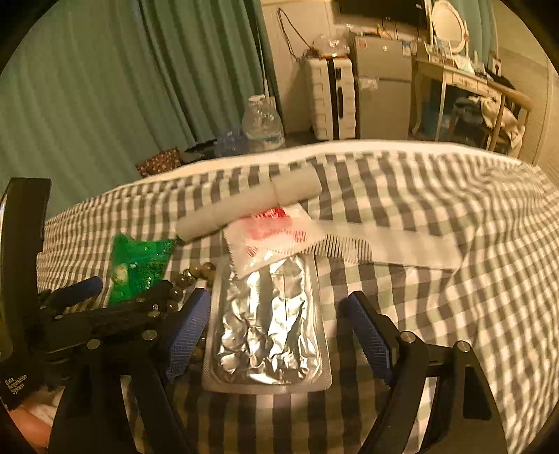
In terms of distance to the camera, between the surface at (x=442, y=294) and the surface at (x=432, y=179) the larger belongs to the surface at (x=432, y=179).
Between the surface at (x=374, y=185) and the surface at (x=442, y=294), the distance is 11 cm.
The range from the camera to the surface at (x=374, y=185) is 17 cm.
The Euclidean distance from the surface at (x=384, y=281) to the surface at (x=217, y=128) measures 189 cm.
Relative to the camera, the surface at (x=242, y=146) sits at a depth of 126 cm.
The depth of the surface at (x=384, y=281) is 13 cm.
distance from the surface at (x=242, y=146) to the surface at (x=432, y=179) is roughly 125 cm
